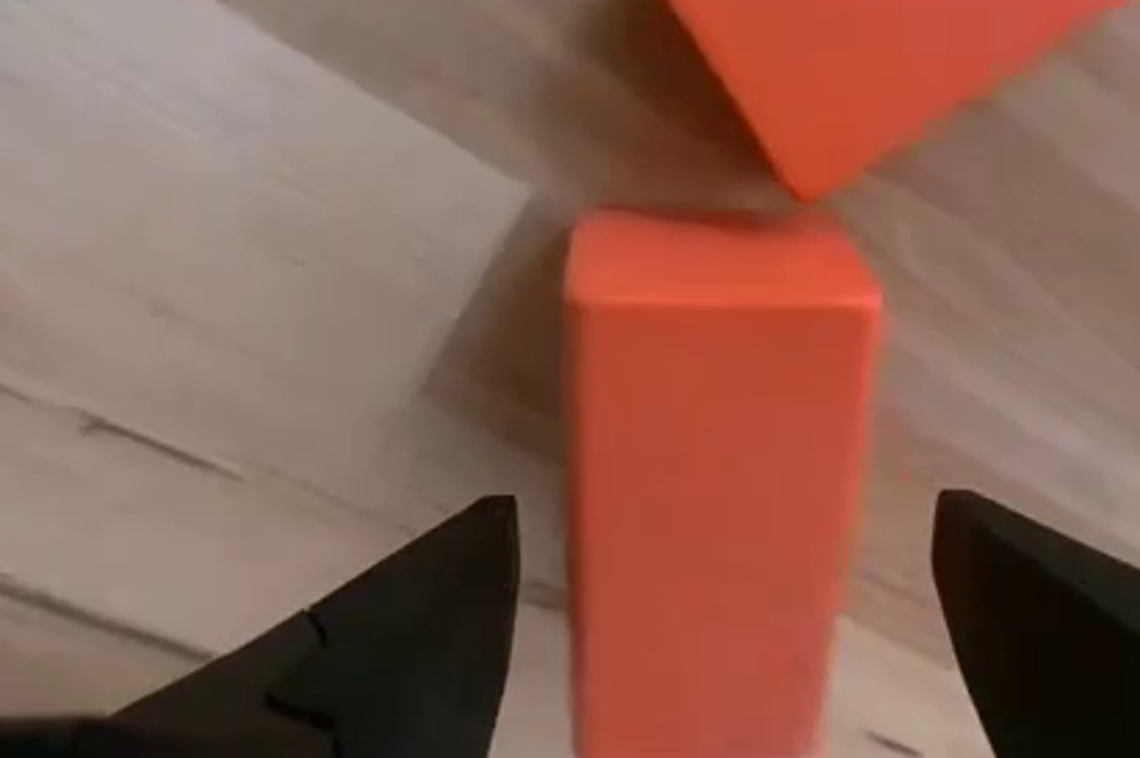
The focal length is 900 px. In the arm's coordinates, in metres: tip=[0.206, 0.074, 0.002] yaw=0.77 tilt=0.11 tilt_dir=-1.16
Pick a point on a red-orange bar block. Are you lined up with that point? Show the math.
Red-orange bar block: at (718, 485)
Spot straight below the gripper: (741, 527)
Offset right in the picture: about -0.004 m
Offset up in the picture: about 0.016 m
Picture right, in the arm's axes = (cos(yaw), sin(yaw)) = (cos(0.77), sin(0.77)) = (0.718, 0.696)
Picture up, in the arm's axes = (-sin(yaw), cos(yaw)) = (-0.696, 0.718)
Move = offset right * picture right + offset up * picture up = -0.004 * (0.718, 0.696) + 0.016 * (-0.696, 0.718) = (-0.014, 0.009) m
Target = tip + move = (0.206, 0.074) + (-0.014, 0.009) = (0.192, 0.083) m
Distance to move = sqrt((-0.014)^2 + 0.009^2) = 0.017 m
Lined up (within 0.02 m)? 0.017 < 0.02, so yes
